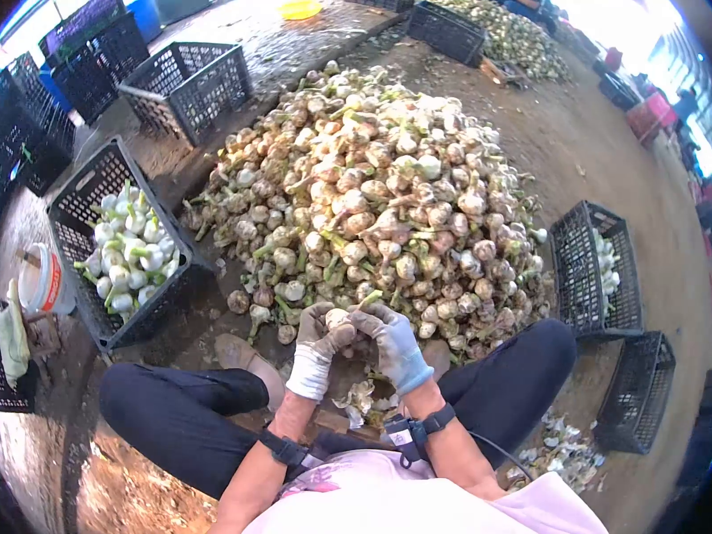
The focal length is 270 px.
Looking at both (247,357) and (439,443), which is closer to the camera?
(439,443)

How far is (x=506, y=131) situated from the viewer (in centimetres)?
96.9

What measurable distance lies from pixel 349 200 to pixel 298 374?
0.34m

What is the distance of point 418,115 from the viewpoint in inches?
24.45

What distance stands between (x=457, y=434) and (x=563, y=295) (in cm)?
72.3

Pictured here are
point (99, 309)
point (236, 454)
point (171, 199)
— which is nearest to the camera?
point (236, 454)

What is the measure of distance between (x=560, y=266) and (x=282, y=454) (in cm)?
96.4

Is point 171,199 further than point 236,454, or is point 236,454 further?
point 171,199

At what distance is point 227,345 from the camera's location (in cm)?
56.9

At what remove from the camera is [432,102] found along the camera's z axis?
0.73m

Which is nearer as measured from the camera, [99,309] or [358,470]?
[358,470]

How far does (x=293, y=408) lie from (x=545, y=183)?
46.46 inches

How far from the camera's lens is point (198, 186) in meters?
0.69

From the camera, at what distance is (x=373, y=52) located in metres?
1.03

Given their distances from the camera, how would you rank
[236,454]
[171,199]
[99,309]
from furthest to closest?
[171,199] > [99,309] > [236,454]

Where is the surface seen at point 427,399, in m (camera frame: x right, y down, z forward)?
(0.096, 0.174, 0.323)

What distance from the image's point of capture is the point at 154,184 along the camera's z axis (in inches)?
24.68

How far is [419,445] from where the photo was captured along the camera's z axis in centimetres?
30.3

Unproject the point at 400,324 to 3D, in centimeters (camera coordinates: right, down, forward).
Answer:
(6.4, 8.2, 38.6)

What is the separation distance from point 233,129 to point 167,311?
1.949 ft

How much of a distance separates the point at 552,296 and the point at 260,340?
90.4cm

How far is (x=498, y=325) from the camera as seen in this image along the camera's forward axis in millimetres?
598

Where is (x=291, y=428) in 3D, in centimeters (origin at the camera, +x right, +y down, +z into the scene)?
(-8.2, 21.4, 30.8)
